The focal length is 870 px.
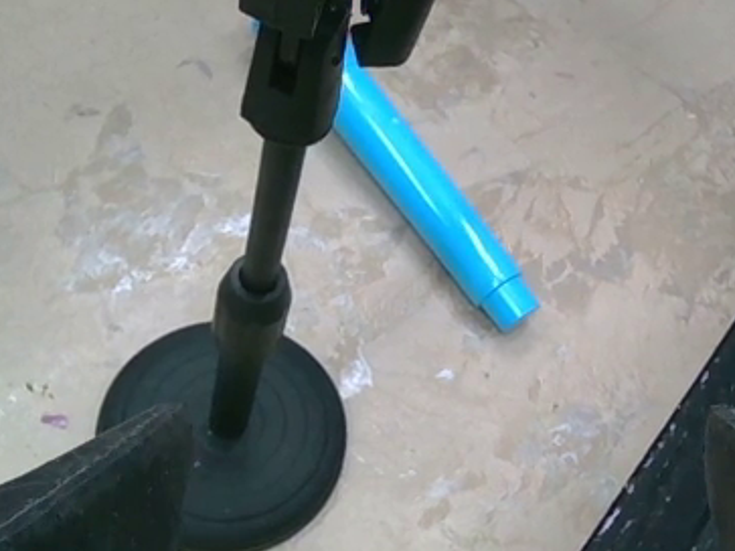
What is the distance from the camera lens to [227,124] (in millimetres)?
505

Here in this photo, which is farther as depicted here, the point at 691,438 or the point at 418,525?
the point at 691,438

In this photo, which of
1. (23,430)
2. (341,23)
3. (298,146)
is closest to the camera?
(341,23)

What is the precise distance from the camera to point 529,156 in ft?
1.780

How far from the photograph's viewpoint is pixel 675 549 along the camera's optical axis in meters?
0.424

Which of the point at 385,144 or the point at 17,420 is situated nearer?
the point at 17,420

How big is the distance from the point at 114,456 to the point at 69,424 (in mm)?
301

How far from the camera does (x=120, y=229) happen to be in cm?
45.8

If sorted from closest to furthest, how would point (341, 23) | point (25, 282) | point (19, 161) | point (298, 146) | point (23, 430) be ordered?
point (341, 23)
point (298, 146)
point (23, 430)
point (25, 282)
point (19, 161)

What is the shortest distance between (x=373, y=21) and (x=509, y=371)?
0.328 m

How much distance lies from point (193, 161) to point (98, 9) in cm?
11.7

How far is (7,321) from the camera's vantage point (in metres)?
0.422

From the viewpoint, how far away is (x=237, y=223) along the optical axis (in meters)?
0.474

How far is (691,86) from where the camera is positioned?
0.615 metres

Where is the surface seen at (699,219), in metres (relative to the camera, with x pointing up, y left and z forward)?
(0.037, -0.219, 0.548)

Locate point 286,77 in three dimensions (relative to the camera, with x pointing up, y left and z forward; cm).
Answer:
(4.3, 1.7, 19.6)

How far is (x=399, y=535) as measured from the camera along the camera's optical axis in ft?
1.333

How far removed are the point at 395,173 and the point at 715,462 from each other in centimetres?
35.7

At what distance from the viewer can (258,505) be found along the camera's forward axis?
388 mm

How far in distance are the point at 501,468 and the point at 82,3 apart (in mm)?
355

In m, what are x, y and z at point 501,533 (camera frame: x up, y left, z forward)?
(-0.125, -0.066, 0.416)

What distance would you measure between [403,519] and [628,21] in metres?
0.419

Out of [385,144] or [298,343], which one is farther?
[385,144]
